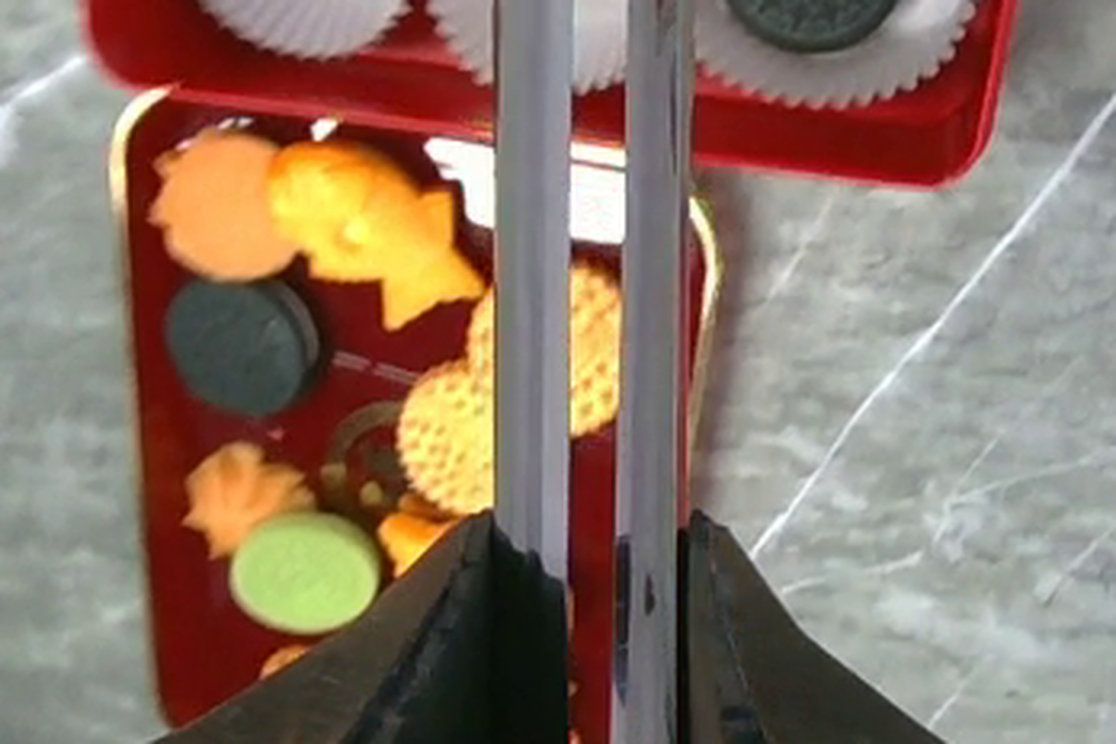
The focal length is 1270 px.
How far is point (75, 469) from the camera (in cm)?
41.5
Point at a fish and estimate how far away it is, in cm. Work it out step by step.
Location: (351, 206)
Edges: (281, 155), (472, 300)
Size in the image = √((472 − 281)² + (300 − 155)²) = 240 px
Physical size ≈ 6.3 cm
Depth = focal length × physical size / size in the image = 1270 × 6.3 / 240 = 33.3 cm
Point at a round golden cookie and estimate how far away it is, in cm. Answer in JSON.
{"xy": [444, 415], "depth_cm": 35.8}
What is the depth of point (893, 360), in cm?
33.8
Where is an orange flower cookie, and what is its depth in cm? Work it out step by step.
Location: (238, 485)
Edges: (217, 454), (258, 523)
Size in the image = √((258 − 217)² + (523 − 454)²) = 80 px
Physical size ≈ 2.5 cm
Depth = focal length × physical size / size in the image = 1270 × 2.5 / 80 = 39.7 cm
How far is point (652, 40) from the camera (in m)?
0.136
